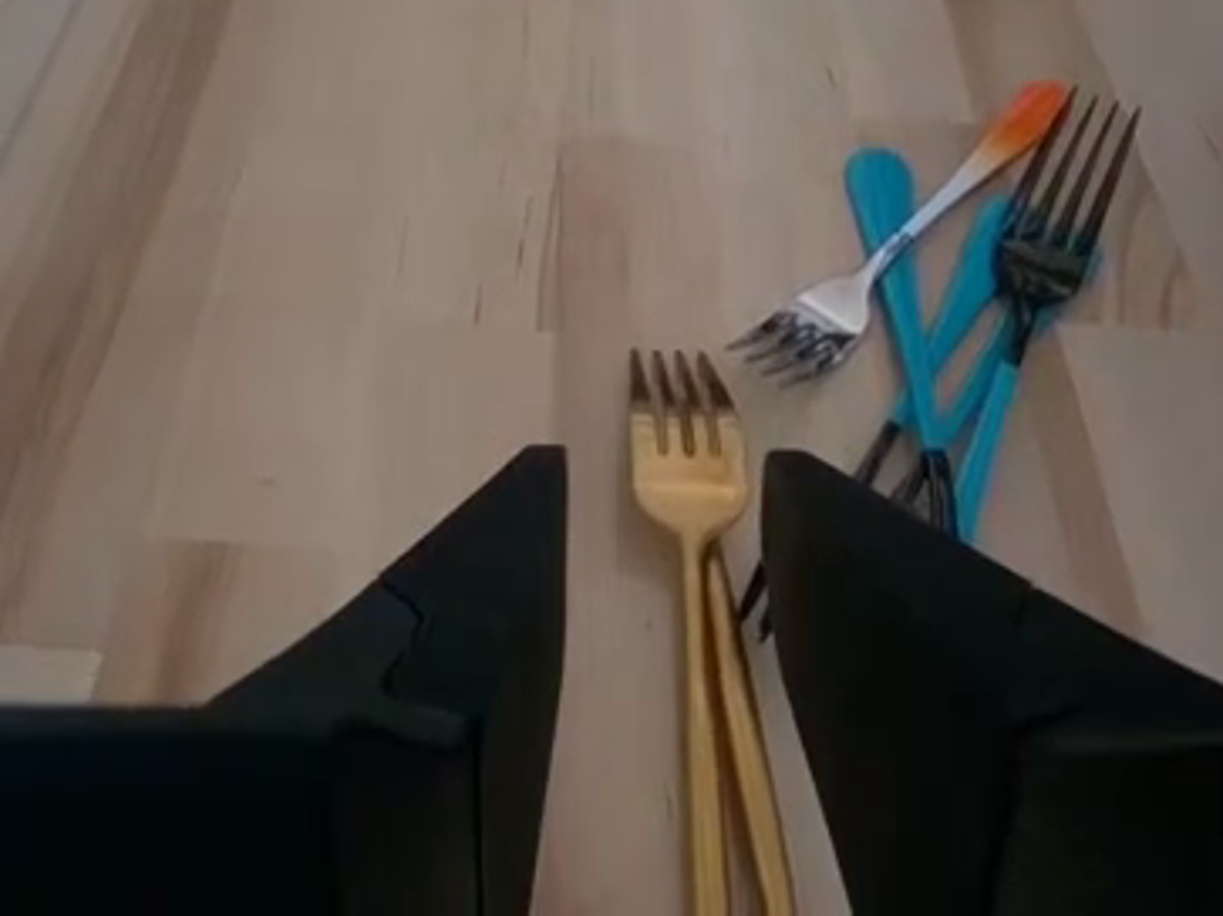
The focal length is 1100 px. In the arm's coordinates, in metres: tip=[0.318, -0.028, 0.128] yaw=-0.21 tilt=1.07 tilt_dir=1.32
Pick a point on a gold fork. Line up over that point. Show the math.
Gold fork: pixel (695, 523)
Where the gripper would land: (585, 874)
Gap right in the image: about 0.023 m
Gap up in the image: about 0.069 m
Image right, in the arm's axes = (cos(yaw), sin(yaw)) = (cos(-0.21), sin(-0.21)) = (0.978, -0.208)
Image up, in the arm's axes = (-sin(yaw), cos(yaw)) = (0.208, 0.978)
Move = gap right * image right + gap up * image up = 0.023 * (0.978, -0.208) + 0.069 * (0.208, 0.978) = (0.037, 0.063) m
New position = tip + move = (0.318, -0.028) + (0.037, 0.063) = (0.355, 0.035) m
Distance to move = sqrt(0.037^2 + 0.063^2) = 0.073 m
Lined up to begin with (within 0.02 m)? 0.073 >= 0.02, so no
